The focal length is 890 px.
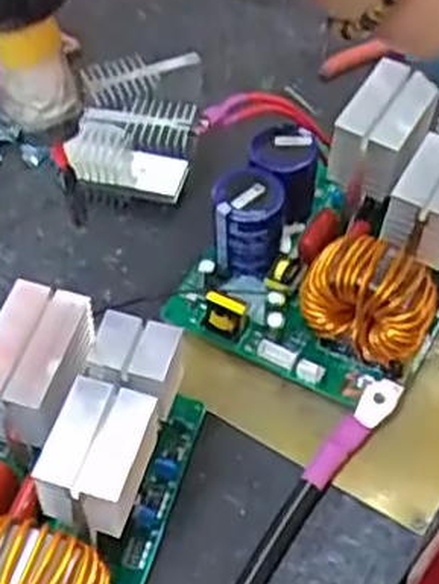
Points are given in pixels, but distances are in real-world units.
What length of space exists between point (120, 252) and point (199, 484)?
0.469 feet

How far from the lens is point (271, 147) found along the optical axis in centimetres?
44.9

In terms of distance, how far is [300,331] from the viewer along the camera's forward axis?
42.4cm

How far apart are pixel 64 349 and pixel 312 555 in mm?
135

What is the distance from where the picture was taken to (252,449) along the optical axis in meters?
0.40

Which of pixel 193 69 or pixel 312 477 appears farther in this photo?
pixel 193 69

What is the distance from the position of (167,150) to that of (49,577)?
262mm

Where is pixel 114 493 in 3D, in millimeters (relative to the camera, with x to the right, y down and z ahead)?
(-37, 71, 309)

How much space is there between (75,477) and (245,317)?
137 mm

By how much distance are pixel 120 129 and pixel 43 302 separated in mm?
168

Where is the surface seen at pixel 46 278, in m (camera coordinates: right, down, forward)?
(-0.090, -0.007, 0.468)

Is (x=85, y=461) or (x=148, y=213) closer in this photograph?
(x=85, y=461)

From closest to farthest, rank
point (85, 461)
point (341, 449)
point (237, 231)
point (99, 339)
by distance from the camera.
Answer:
point (85, 461) → point (99, 339) → point (341, 449) → point (237, 231)

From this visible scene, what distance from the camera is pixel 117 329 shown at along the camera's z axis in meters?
0.35

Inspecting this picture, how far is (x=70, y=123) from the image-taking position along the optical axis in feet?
0.97

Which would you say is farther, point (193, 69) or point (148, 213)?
point (193, 69)

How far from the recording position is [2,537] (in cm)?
31.3

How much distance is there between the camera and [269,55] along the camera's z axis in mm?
545

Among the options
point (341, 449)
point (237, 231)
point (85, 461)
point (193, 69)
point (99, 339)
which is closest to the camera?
point (85, 461)

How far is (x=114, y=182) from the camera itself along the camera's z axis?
1.571ft

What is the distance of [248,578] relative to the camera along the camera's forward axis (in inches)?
14.22

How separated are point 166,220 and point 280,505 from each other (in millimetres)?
175

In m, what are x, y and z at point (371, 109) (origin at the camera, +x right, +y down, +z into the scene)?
(0.075, -0.089, 0.451)
